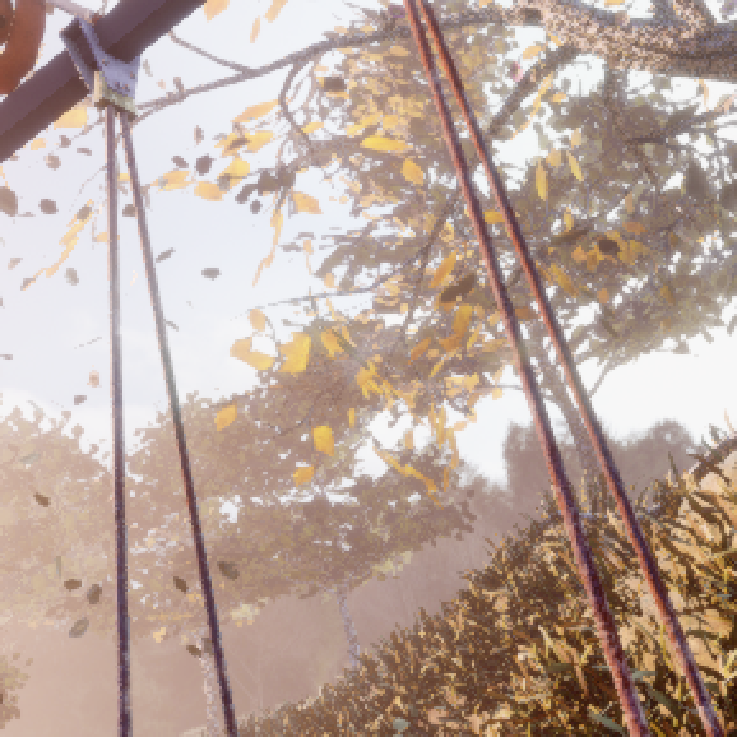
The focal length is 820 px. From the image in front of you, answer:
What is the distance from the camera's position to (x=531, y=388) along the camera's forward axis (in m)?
1.45

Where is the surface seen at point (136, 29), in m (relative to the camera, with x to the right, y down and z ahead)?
(-0.73, -1.10, 2.71)

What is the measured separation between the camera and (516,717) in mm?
11244

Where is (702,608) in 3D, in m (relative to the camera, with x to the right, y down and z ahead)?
(3.64, 2.58, 8.50)

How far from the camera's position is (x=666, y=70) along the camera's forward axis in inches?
501

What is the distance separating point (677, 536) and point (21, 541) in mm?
37692

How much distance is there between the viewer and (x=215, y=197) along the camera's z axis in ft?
65.9

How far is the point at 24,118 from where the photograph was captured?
2985 millimetres

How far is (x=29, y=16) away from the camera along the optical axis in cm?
308

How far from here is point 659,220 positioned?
37076mm

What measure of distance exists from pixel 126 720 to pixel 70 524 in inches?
1962

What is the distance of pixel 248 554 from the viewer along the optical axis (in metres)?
41.1

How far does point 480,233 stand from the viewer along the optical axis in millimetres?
1628

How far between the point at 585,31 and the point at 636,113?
20069 millimetres

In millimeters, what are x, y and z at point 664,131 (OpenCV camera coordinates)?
(6794, -5391, 17761)

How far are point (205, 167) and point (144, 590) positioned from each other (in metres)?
37.9

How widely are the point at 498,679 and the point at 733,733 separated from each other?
31.5 feet
